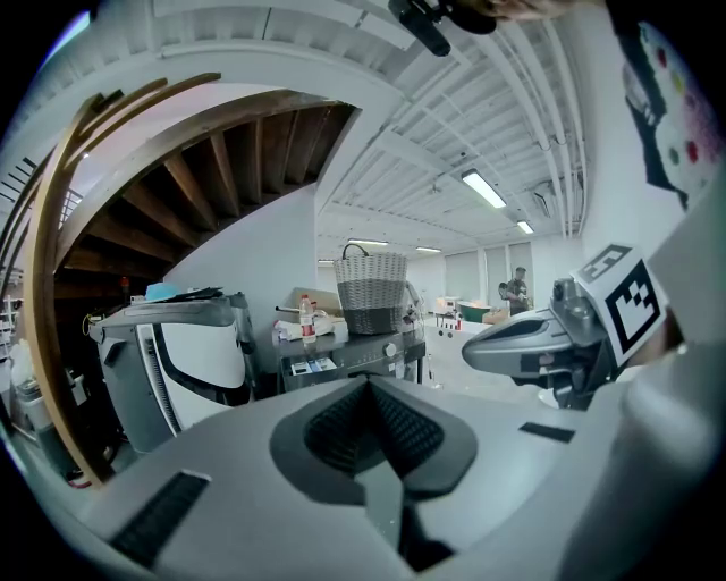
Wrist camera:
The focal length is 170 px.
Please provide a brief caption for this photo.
Fisheye gripper view of a workspace beneath a wooden staircase
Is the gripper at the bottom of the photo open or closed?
Slightly open
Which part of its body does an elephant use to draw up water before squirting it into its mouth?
An elephant uses its trunk to draw up water.
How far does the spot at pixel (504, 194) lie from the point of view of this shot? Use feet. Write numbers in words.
Seven feet
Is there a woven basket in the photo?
Yes, a woven basket is visible near the centre of the photo.
